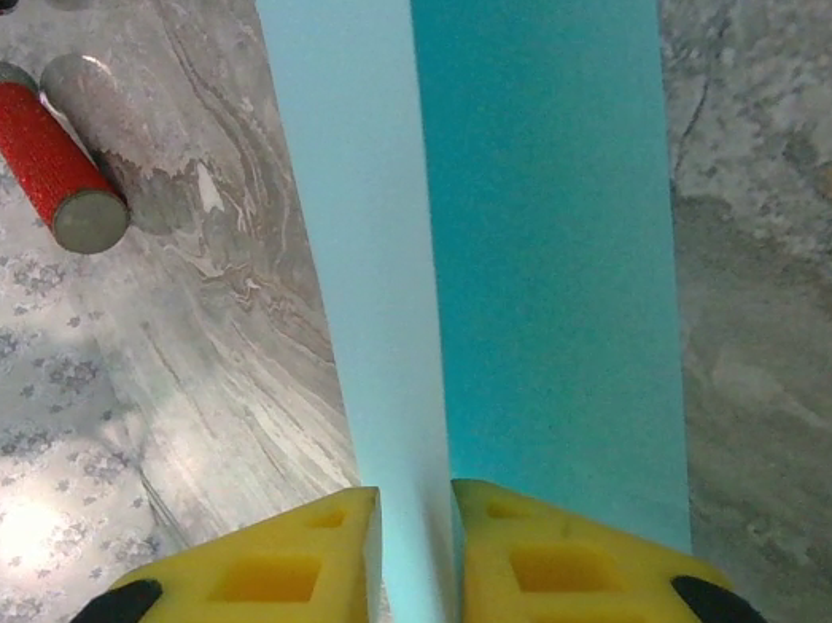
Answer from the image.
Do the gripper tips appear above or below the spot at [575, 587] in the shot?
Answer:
above
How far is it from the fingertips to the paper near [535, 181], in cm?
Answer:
5.3 centimetres
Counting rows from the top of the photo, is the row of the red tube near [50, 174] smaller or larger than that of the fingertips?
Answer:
smaller
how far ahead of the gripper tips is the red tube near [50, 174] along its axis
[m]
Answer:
0.255 metres
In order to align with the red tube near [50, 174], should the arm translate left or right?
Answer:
left
